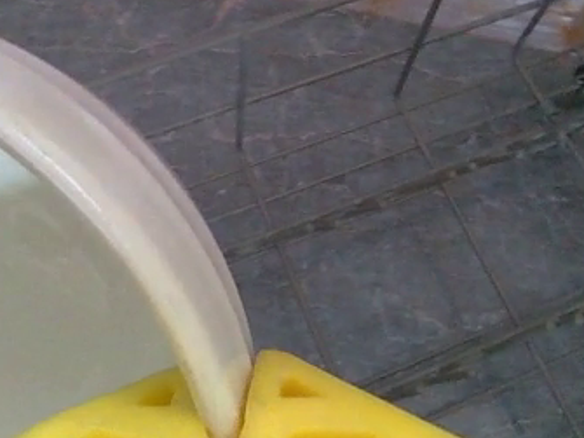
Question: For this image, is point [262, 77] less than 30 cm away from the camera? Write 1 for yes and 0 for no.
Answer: 0

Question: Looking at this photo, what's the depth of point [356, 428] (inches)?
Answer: Approximately 3.0 in.

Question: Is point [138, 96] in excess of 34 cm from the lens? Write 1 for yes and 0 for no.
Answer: 1

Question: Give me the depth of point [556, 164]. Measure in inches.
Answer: Estimated at 19.0 in.

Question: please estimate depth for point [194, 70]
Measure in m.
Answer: 0.484 m or so.

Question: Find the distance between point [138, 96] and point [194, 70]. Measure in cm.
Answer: My estimate is 4.5 cm.

